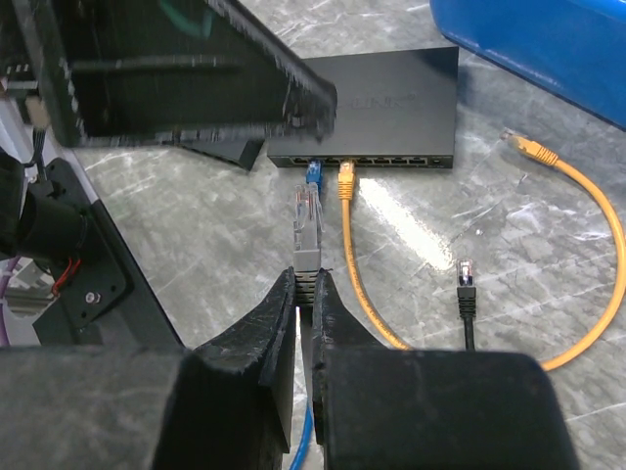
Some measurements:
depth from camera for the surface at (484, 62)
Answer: Estimated at 334 mm.
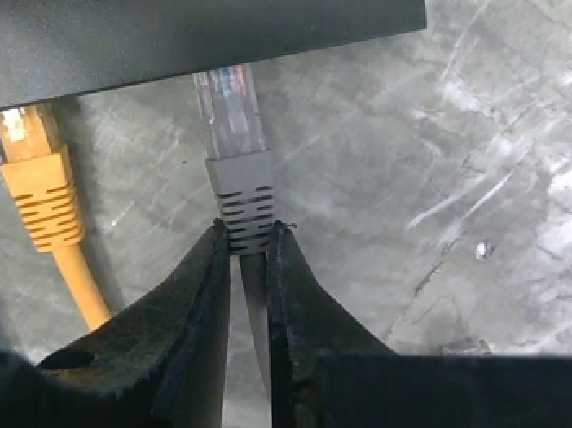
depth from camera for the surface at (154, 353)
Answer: Estimated at 78 mm.
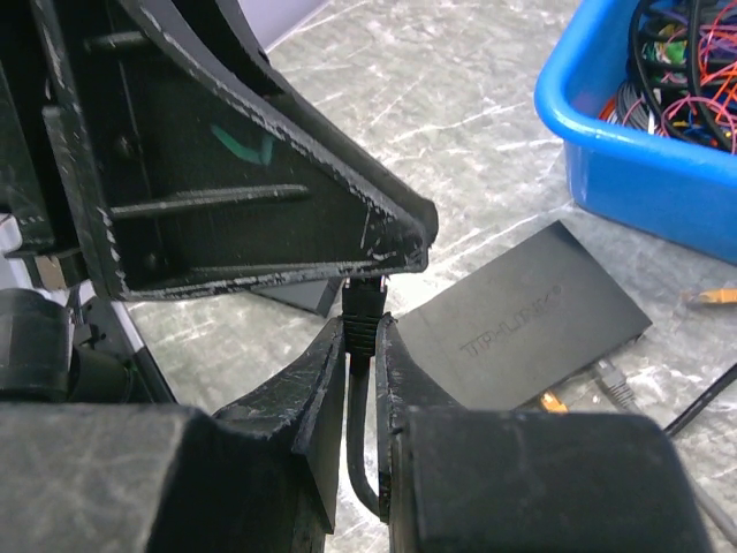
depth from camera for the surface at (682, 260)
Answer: Estimated at 337 mm.
